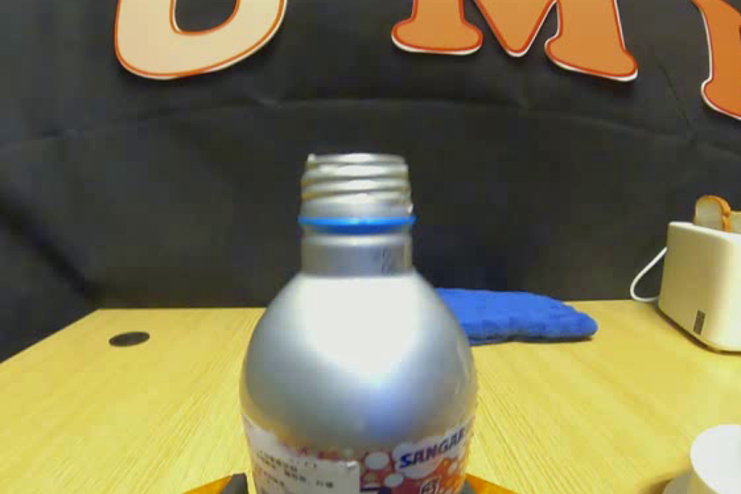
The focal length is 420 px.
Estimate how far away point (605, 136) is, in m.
0.476
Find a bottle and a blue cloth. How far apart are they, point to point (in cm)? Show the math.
Bottle: at (358, 388), depth ≈ 8.9 cm
Blue cloth: at (505, 316), depth ≈ 44.6 cm
Offset in the image plane ≈ 18.0 cm
Depth offset = 44.6 − 8.9 = 35.7 cm
Straight-line distance = √(offset in the image plane² + depth offset²) = √(18.0² + 35.7²) = 40.0 cm
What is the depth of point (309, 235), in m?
0.100
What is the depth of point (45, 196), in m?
0.503
